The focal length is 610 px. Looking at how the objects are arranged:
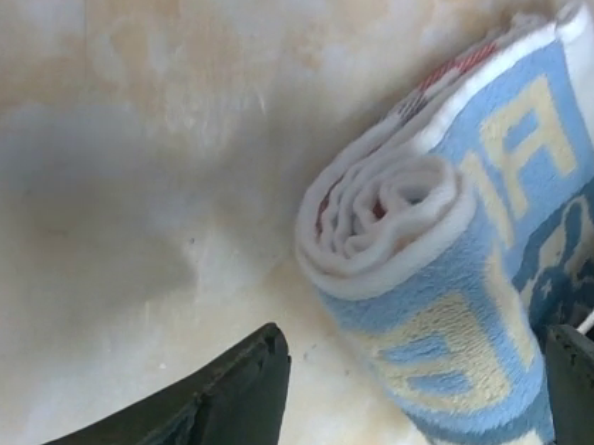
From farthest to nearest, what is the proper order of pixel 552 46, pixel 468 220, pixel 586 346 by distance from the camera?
pixel 552 46 → pixel 468 220 → pixel 586 346

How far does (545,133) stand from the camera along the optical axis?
0.20 metres

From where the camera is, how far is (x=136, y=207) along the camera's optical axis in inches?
6.02

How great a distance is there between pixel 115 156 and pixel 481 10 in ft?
0.40

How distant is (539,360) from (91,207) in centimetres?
12.3

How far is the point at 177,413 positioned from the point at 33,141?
7.2 centimetres

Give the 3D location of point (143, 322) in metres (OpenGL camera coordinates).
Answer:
(-0.037, -0.025, -0.163)

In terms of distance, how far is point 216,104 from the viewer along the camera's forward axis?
6.14 inches

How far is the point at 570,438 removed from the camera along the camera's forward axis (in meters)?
0.12

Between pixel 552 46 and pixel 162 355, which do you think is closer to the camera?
pixel 162 355

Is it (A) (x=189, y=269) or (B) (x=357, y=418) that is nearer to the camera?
(A) (x=189, y=269)

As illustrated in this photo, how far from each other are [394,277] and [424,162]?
31mm

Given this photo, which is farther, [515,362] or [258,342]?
[515,362]

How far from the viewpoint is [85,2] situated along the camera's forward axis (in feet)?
0.44

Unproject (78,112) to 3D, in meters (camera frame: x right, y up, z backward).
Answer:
(-0.044, 0.023, -0.140)

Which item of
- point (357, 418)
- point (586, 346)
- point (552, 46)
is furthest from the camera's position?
point (357, 418)

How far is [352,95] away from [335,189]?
0.03 meters

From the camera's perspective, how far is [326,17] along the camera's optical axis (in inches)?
6.49

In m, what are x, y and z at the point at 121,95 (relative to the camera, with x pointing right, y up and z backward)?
(-0.037, 0.027, -0.144)

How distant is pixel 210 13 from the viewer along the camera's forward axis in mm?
149

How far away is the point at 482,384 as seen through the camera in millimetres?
156

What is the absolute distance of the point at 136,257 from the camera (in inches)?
6.16

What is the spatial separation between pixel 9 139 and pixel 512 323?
122 millimetres
